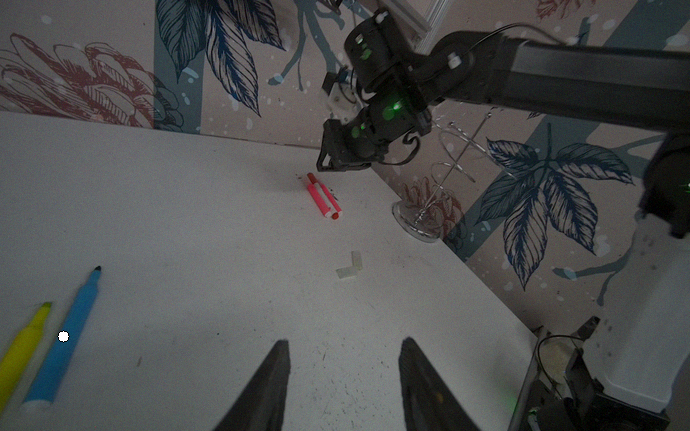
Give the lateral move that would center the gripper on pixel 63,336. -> 23.7 cm left
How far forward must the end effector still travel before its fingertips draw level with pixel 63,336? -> 8.1 cm
